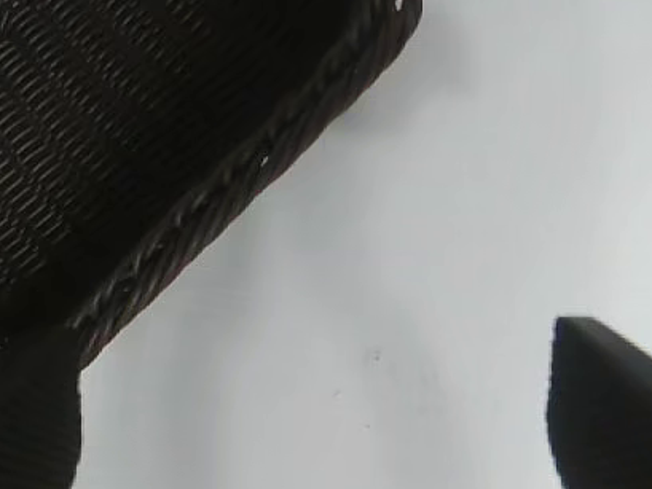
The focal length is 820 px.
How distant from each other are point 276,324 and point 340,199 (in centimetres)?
6.0

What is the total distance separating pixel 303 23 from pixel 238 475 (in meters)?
0.194

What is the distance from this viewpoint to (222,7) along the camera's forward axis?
1.147 ft

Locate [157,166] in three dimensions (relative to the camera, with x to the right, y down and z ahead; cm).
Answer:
(-7.4, -3.4, 35.6)

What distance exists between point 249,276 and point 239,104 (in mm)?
75

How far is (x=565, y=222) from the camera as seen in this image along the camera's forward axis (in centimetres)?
32.6

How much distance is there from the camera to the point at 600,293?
1.062ft

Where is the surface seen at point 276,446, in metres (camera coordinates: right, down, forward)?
(-0.021, 0.085, 0.353)

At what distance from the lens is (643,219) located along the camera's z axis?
320mm

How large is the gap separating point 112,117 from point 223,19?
0.067 meters

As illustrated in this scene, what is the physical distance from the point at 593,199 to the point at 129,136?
197 mm

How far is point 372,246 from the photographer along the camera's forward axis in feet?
1.126

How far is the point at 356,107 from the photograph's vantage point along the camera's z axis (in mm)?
344

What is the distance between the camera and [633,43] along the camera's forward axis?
319mm

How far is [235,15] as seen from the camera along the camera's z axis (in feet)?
1.142

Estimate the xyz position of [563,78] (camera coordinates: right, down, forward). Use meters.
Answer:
(0.094, -0.066, 0.325)

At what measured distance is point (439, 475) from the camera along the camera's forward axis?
1.111 feet

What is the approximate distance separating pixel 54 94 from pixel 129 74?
39 mm
